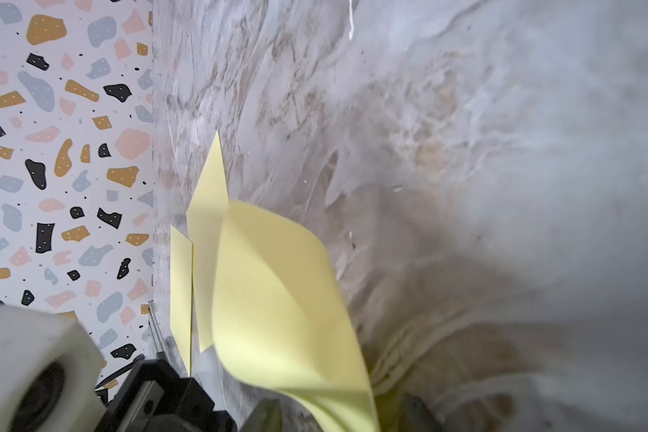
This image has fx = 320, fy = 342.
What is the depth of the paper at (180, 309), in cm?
38.1
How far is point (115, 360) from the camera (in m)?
0.681
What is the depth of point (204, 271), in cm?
29.9
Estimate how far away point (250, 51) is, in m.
0.200
